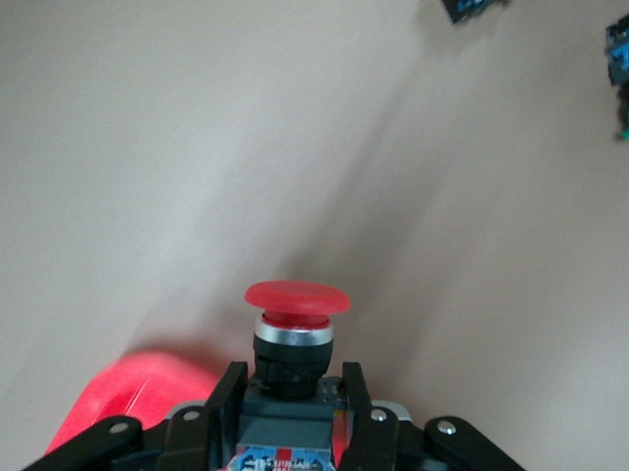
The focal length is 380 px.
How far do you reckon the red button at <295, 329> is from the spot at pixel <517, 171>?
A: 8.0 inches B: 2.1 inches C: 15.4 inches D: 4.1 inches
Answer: A
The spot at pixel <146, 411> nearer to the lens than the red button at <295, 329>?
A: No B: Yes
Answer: A
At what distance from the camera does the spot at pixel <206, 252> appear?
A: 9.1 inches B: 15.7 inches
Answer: A
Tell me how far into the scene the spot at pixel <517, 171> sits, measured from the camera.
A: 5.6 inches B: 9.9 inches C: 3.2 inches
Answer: B
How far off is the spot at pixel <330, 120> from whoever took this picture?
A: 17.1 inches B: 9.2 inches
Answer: B
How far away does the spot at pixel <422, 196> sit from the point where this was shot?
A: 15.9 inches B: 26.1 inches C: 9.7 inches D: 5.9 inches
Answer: C
